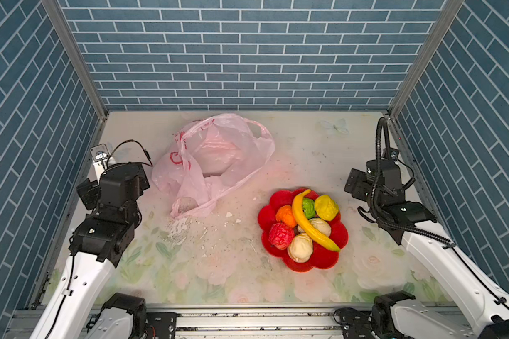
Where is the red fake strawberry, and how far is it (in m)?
(280, 234), 0.833 m
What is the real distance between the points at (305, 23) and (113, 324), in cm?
94.6
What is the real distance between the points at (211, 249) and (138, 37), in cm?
71.4
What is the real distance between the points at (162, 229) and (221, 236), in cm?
18.1
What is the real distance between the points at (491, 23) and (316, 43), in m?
0.463
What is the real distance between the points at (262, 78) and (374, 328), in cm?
83.2
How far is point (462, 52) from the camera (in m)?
0.902
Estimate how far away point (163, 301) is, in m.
0.797
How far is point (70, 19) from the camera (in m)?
0.965
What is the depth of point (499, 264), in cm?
77.8
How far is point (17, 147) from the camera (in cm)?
78.6
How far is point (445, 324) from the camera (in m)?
0.539
